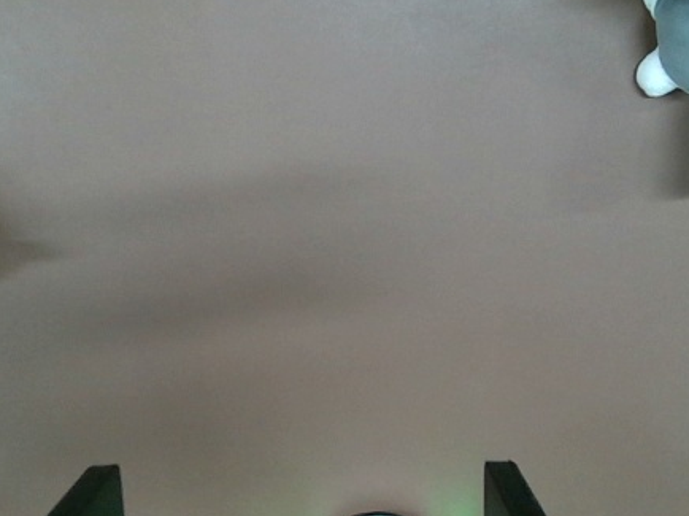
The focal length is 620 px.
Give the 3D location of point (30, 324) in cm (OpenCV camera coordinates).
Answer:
(-33.8, 7.2, 66.0)

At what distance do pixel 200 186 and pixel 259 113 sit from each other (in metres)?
0.09

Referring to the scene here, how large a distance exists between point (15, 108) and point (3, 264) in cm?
16.3

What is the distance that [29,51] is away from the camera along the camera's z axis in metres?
0.57

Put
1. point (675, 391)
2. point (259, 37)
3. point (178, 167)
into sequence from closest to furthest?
1. point (259, 37)
2. point (178, 167)
3. point (675, 391)

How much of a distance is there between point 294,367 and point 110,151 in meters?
0.29

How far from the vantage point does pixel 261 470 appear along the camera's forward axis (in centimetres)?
70.8

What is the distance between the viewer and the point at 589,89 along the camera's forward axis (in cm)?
57.3

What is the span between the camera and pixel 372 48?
0.57m

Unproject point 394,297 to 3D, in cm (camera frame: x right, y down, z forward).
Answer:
(5.2, 4.1, 64.0)

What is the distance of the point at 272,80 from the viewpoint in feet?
1.89

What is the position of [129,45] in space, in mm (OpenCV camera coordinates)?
(-202, -200, 571)

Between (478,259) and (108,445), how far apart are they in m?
0.47

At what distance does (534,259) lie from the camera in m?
0.62

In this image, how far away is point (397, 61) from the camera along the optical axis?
0.57 metres

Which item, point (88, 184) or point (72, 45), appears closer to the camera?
point (72, 45)

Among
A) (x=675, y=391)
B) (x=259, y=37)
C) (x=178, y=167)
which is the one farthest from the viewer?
(x=675, y=391)

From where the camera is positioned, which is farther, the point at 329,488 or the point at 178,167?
the point at 329,488

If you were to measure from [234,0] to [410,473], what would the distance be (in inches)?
21.03

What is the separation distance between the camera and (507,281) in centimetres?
63.2

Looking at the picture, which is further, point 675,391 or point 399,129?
point 675,391

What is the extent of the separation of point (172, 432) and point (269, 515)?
0.15 meters

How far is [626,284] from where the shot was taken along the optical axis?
629mm
